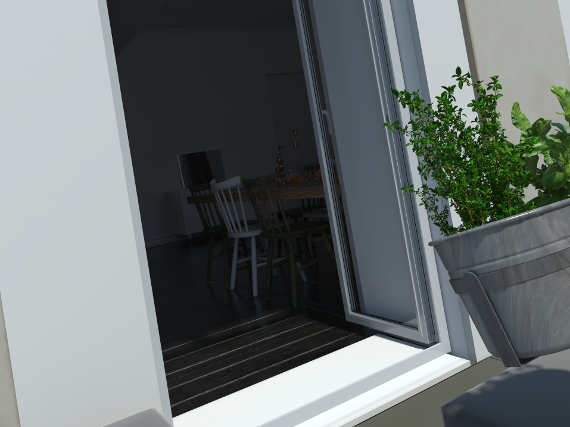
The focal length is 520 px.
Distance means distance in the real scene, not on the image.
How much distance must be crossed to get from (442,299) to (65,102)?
1.61 m

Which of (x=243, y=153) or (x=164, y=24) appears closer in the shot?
(x=164, y=24)

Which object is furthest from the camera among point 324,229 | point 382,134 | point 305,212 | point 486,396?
point 382,134

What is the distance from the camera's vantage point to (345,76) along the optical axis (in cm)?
1580

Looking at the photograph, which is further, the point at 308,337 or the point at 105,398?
the point at 308,337

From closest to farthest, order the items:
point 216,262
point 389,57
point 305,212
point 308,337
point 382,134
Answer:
point 389,57, point 308,337, point 305,212, point 216,262, point 382,134

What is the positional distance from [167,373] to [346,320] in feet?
2.93

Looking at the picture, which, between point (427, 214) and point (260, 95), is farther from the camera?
point (260, 95)

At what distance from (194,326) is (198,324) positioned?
0.02m

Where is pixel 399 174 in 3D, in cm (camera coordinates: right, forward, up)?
(47, 217, 16)

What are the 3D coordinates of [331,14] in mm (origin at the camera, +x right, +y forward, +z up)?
(1438, 15549, 6104)

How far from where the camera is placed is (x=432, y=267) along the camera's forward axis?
2.16 metres

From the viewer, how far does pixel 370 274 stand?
15.2 m

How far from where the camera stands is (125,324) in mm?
1430

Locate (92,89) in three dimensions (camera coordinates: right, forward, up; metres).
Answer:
(-0.52, 1.37, 0.33)

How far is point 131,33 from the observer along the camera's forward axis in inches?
234

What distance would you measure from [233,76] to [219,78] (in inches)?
9.5

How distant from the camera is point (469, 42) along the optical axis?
202 cm

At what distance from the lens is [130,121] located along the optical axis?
7.33 meters

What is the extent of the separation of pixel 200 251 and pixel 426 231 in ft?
14.7

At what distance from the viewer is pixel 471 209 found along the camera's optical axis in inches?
27.5

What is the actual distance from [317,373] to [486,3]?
165 centimetres

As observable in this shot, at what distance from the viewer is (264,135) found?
8438 millimetres
